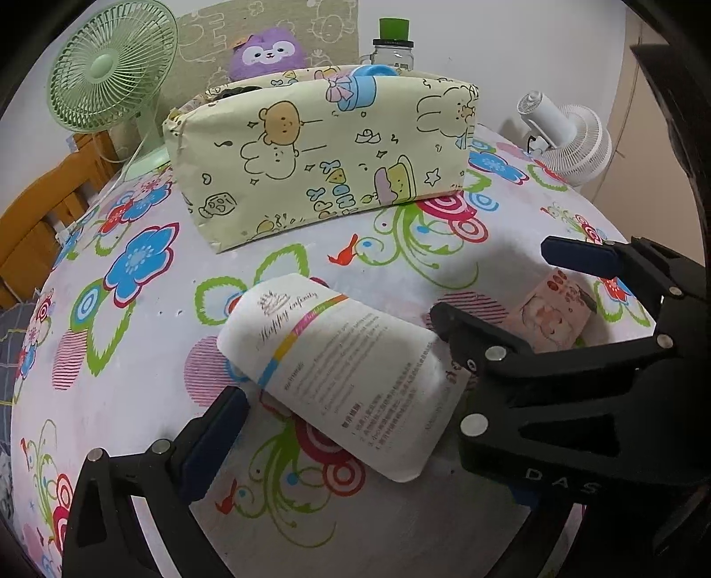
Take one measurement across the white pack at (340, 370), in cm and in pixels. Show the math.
Real size: about 5.9 cm
Edges: (306, 422), (380, 311)
Apparent size = sqrt((380 - 306)^2 + (422 - 311)^2) = 133 px
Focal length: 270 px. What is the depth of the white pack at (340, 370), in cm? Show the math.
Distance from the camera = focal length * real size / apparent size = 270 * 5.9 / 133 = 12.0 cm
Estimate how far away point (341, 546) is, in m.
0.078
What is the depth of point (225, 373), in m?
0.121
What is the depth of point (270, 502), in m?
0.088
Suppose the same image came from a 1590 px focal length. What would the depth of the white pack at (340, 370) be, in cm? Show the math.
Distance from the camera = focal length * real size / apparent size = 1590 * 5.9 / 133 = 70.5 cm
